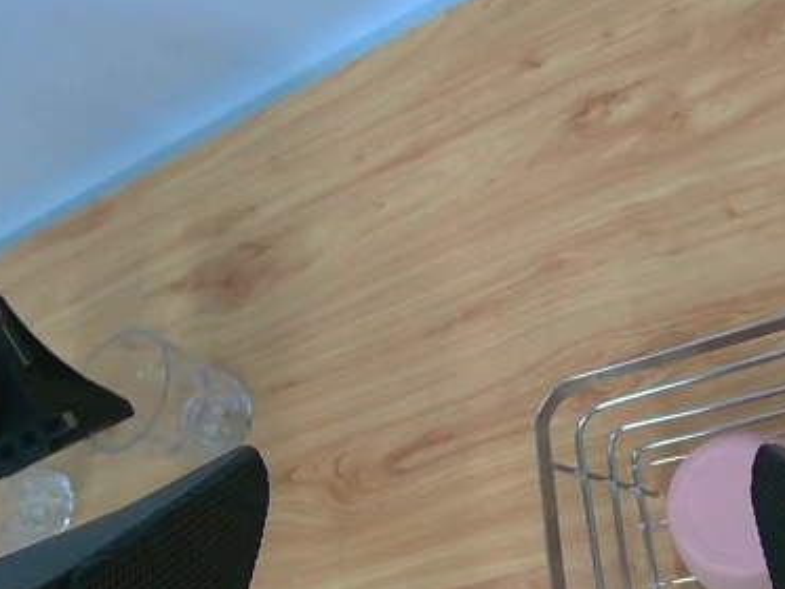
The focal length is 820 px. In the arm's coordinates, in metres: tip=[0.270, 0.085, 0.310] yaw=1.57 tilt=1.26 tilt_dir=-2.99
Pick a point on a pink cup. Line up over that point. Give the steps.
Pink cup: pixel (714, 526)
Spot straight below the gripper: (719, 566)
Error right in the picture ~ 0.000 m
Error up in the picture ~ 0.014 m
Picture right, in the arm's axes = (cos(yaw), sin(yaw)) = (cos(1.57), sin(1.57)) = (0.001, 1.000)
Picture up, in the arm's axes = (-sin(yaw), cos(yaw)) = (-1.000, 0.001)
Move = error right * picture right + error up * picture up = 0.000 * (0.001, 1.000) + 0.014 * (-1.000, 0.001) = (-0.014, 0.000) m
Goal = tip + move = (0.270, 0.085) + (-0.014, 0.000) = (0.256, 0.085) m
Distance to move = sqrt((-0.014)**2 + 0.000**2) = 0.014 m
Lined up before the move (within 0.02 m)? 0.014 < 0.02, so yes
